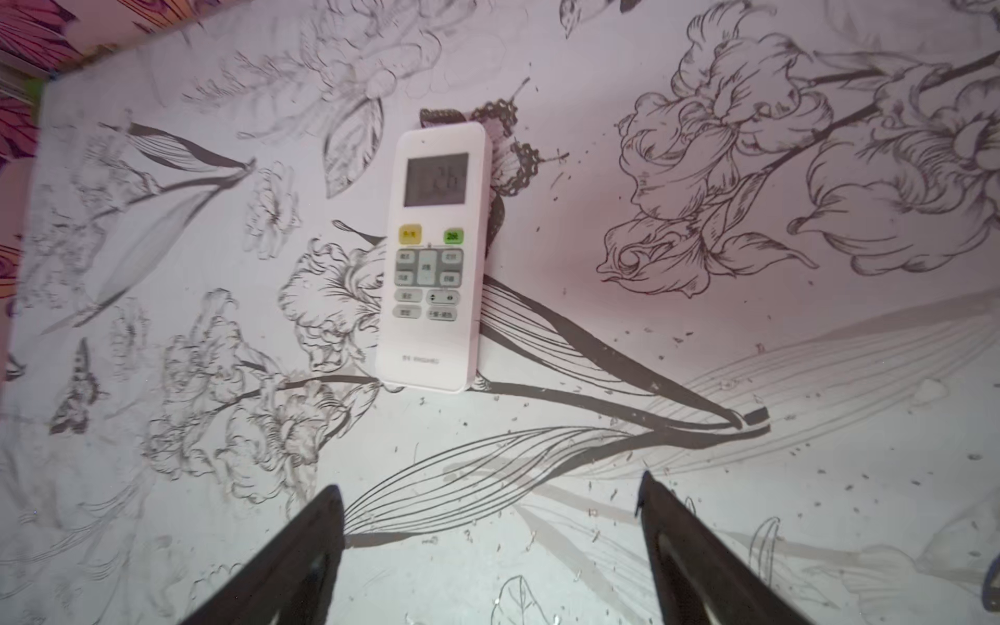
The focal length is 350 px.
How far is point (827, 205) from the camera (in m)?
0.144
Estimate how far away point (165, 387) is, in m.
0.274
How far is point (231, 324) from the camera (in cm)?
25.5
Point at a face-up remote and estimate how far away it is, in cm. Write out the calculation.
Pixel: (439, 196)
Edge pixels: (423, 388), (447, 126)
Apparent span = sqrt((447 - 423)^2 + (388 - 126)^2) = 263 px
Actual span: about 13.2 cm
Depth = focal length * actual span / apparent span = 350 * 13.2 / 263 = 17.6 cm
